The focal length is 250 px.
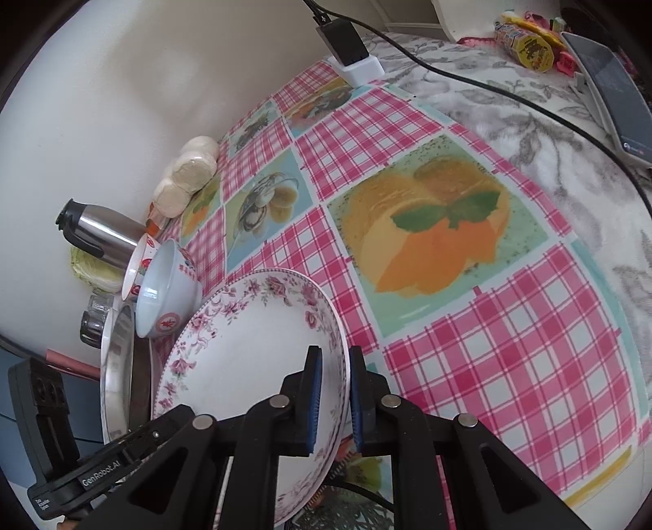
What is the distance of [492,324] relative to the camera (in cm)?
10.6

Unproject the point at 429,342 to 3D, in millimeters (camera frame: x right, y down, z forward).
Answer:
(51, 29, 121)

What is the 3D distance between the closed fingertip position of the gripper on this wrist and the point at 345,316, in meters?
0.031

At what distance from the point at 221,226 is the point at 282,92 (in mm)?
316

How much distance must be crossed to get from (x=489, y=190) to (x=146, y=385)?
14.01 inches

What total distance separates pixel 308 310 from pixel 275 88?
1.812 feet

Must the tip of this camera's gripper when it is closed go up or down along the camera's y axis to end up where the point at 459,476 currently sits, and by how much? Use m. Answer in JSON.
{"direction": "down", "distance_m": 0.017}

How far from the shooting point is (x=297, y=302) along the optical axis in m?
0.164

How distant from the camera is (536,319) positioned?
0.302 feet

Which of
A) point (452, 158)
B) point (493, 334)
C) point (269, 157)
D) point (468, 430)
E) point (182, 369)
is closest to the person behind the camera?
point (468, 430)

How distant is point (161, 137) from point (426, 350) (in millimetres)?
681

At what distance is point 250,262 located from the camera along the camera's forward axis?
0.731 ft

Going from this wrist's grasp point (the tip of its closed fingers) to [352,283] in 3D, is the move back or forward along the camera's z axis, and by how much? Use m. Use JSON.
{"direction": "forward", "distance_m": 0.029}

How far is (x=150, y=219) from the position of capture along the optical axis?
1.370 feet

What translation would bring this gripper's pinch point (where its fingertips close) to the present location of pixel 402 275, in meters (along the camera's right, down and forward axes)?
(0.041, -0.043, 0.012)

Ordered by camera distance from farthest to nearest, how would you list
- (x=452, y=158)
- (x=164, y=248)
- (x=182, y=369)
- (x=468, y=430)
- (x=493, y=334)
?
(x=164, y=248), (x=182, y=369), (x=452, y=158), (x=493, y=334), (x=468, y=430)

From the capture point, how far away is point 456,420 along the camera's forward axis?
66 mm

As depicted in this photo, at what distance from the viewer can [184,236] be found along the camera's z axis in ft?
1.144

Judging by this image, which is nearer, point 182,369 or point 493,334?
point 493,334

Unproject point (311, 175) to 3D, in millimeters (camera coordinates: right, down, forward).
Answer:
(-18, -105, 220)

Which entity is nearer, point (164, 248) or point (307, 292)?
point (307, 292)

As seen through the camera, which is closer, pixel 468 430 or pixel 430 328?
pixel 468 430

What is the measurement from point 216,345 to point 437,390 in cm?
17.1

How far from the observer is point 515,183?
11.5 cm

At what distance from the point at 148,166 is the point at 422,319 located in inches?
27.76

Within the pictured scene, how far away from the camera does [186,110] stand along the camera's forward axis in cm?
40.0

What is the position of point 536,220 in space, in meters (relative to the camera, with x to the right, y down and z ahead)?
(0.118, -0.038, 0.104)
